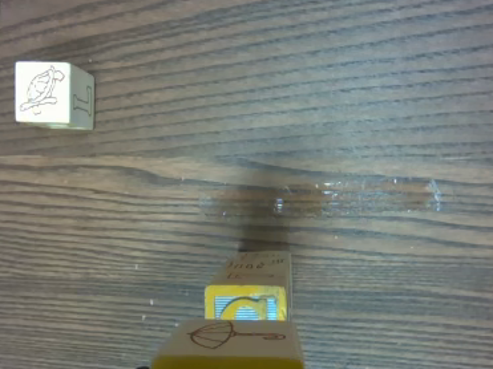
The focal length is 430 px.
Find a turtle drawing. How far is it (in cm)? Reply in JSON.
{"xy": [39, 93], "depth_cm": 22.0}
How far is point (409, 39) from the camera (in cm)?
22.3
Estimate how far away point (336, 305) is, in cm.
24.2
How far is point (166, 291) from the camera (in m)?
0.253
